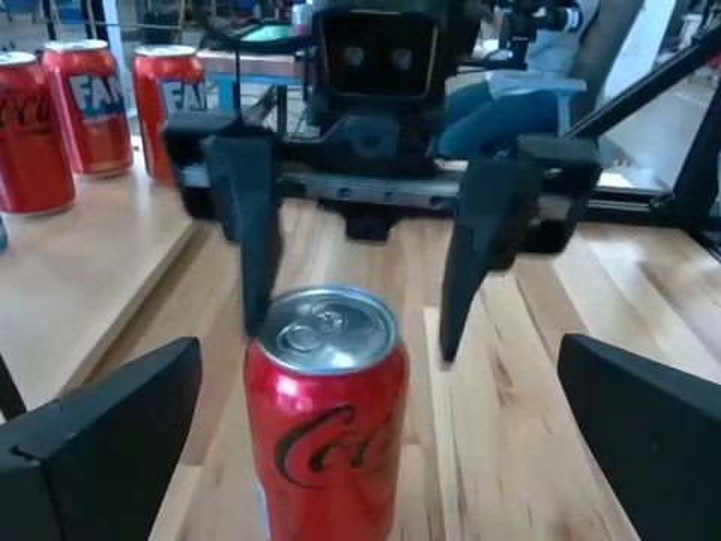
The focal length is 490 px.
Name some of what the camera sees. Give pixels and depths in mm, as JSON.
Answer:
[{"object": "can", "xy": [325, 398], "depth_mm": 154}]

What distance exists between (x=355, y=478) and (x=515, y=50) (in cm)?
165.3

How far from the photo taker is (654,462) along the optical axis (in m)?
0.082

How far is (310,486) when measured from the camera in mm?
171

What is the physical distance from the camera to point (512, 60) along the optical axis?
1508 mm

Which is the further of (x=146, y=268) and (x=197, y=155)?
(x=146, y=268)

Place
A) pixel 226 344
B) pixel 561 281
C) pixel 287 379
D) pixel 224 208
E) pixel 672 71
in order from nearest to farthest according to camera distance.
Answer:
pixel 287 379
pixel 224 208
pixel 226 344
pixel 561 281
pixel 672 71

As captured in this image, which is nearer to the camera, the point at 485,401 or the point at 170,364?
the point at 170,364

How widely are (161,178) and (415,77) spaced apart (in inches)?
13.74

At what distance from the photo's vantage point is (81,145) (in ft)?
1.510

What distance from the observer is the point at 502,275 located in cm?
46.4

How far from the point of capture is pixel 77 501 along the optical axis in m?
0.063

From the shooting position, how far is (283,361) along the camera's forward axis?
15.6 cm

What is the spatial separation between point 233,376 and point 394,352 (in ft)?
0.621

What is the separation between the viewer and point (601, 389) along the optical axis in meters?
0.094

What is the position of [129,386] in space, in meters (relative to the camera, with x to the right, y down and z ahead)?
(-0.038, 0.019, 0.077)

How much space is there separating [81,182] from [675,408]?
1.721 ft

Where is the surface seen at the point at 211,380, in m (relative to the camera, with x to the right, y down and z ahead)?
(-0.100, 0.074, 0.320)
